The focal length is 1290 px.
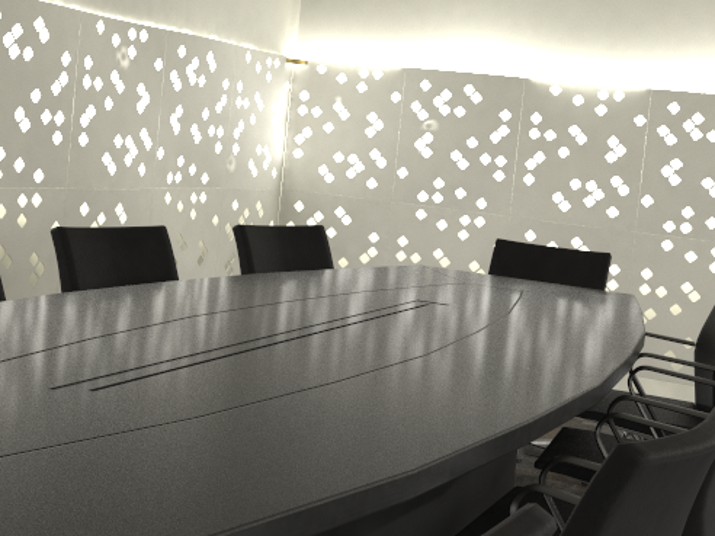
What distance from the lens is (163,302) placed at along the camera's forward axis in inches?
114

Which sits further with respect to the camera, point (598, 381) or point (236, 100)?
point (236, 100)

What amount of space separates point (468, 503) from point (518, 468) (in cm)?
164

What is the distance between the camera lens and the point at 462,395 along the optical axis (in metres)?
2.16

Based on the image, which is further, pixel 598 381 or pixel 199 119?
pixel 199 119

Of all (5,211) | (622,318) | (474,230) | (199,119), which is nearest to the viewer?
(622,318)

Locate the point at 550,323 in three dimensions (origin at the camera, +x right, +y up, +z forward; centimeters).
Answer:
(48, -14, 317)

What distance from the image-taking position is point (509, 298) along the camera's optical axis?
361cm

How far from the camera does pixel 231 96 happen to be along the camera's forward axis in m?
5.86

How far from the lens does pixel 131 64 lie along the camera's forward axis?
5109 millimetres

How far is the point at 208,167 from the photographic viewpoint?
5781 millimetres

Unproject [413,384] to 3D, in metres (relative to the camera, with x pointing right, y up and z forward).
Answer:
(0.10, -0.20, 2.22)

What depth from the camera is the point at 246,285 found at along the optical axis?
333 centimetres

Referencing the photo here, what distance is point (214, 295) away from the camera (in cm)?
308

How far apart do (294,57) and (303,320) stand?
12.8 feet

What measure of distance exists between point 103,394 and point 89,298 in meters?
0.95

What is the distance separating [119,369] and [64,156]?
2.82 meters

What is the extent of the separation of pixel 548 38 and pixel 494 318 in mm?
3174

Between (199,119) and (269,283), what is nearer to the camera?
(269,283)

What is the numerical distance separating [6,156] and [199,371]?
257 centimetres

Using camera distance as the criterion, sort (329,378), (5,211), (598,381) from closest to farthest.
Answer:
(329,378)
(598,381)
(5,211)

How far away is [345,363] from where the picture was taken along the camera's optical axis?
92.5 inches

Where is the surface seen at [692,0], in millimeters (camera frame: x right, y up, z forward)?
(1527, 1220, 5760)
